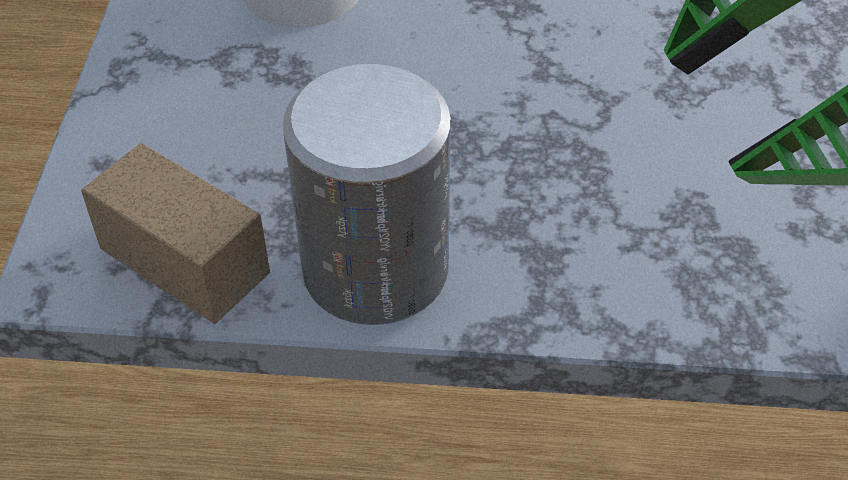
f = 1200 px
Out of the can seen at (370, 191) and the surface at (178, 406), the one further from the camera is the surface at (178, 406).
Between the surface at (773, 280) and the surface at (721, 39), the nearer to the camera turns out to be the surface at (721, 39).
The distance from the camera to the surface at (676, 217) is 63.5cm.
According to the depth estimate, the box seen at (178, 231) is 57.0cm from the camera.
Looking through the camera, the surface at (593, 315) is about 59.4cm away.
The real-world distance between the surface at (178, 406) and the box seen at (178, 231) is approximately 110.9cm.
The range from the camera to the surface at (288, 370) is 60.2cm.
